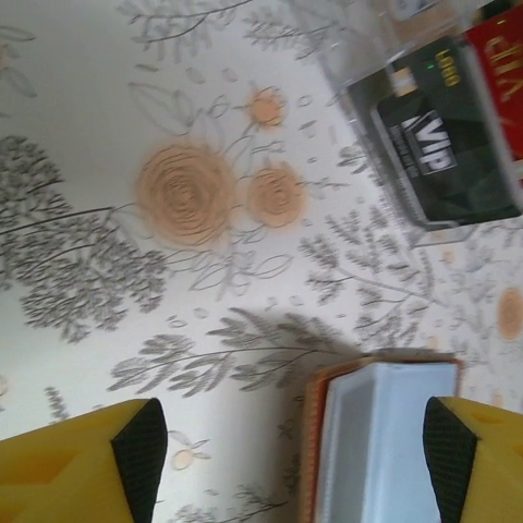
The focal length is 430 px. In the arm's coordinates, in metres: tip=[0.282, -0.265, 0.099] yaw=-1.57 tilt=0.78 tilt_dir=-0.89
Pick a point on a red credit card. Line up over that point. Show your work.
Red credit card: at (515, 46)
Where the gripper would land: (159, 355)
Gap right in the picture: about 0.136 m
Gap up in the picture: about 0.129 m
Picture right, in the arm's axes = (cos(yaw), sin(yaw)) = (cos(-1.57), sin(-1.57)) = (0.001, -1.000)
Picture up, in the arm's axes = (-sin(yaw), cos(yaw)) = (1.000, 0.001)
Move = gap right * picture right + gap up * picture up = 0.136 * (0.001, -1.000) + 0.129 * (1.000, 0.001) = (0.129, -0.136) m
New position = tip + move = (0.282, -0.265) + (0.129, -0.136) = (0.411, -0.401) m
Distance to move = sqrt(0.129^2 + (-0.136)^2) = 0.187 m
Lined up to begin with (within 0.02 m)? 0.187 >= 0.02, so no
